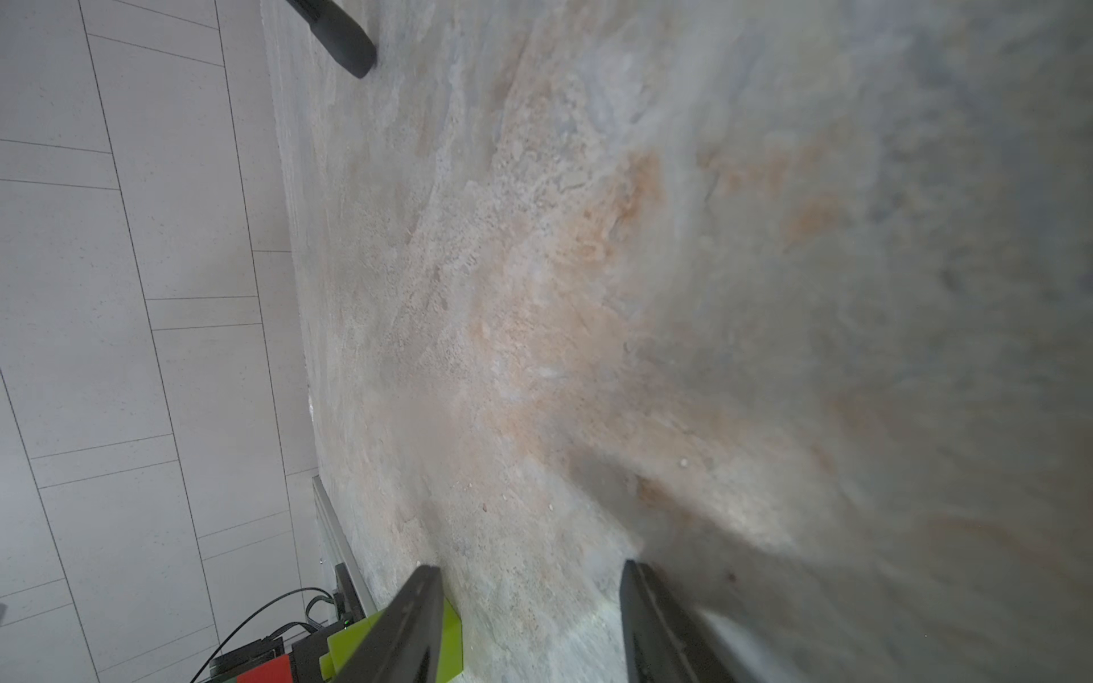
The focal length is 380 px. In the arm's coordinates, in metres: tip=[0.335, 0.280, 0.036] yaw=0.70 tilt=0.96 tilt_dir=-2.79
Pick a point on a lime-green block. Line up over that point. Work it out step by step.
Lime-green block: pixel (453, 644)
Spot straight below the gripper: (595, 544)
Gap right in the picture ≈ -0.093 m
Gap up in the picture ≈ -0.105 m
Picture right, in the arm's axes = (cos(yaw), sin(yaw)) = (cos(0.70), sin(0.70)) = (0.765, 0.644)
Picture up, in the arm's axes = (-sin(yaw), cos(yaw)) = (-0.644, 0.765)
Move = gap right * picture right + gap up * picture up = -0.093 * (0.765, 0.644) + (-0.105) * (-0.644, 0.765) = (-0.004, -0.140) m
New position = tip + move = (0.335, 0.280) + (-0.004, -0.140) = (0.331, 0.140) m
Length of the move = sqrt((-0.004)^2 + (-0.140)^2) = 0.140 m
Lined up to begin with (within 0.02 m)? 0.140 >= 0.02, so no
